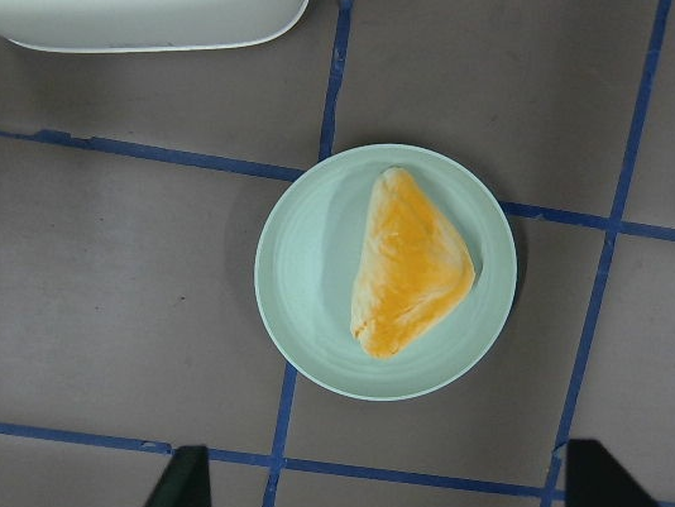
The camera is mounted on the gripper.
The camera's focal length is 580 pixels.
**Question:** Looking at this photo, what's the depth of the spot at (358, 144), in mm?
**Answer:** The depth is 448 millimeters.

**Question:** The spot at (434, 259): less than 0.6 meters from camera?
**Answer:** yes

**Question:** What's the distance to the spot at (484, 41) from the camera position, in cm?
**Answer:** Roughly 43.7 centimeters from the viewpoint.

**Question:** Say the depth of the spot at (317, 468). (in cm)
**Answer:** Estimated at 50.0 centimeters.

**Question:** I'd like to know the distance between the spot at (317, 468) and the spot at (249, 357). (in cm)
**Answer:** roughly 11.4 centimeters

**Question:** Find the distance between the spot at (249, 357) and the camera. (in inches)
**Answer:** The depth is 18.8 inches.

